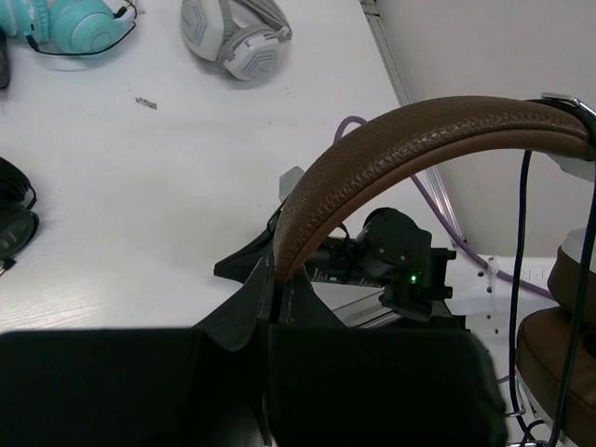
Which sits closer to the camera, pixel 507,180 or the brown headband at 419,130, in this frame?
Should be the brown headband at 419,130.
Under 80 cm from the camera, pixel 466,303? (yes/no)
yes
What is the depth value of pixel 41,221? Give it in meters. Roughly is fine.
Roughly 0.44 m from the viewpoint.
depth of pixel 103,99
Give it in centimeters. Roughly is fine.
Its depth is about 52 cm.
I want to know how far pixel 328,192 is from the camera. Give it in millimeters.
Depth: 109 mm.
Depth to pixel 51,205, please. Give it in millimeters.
Somewhere near 452 mm.
